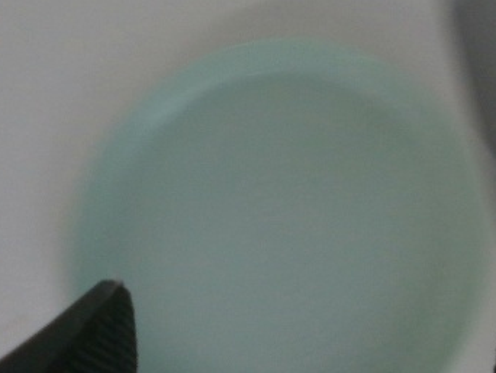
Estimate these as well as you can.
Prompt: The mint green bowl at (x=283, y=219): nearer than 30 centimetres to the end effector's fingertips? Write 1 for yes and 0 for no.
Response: 1

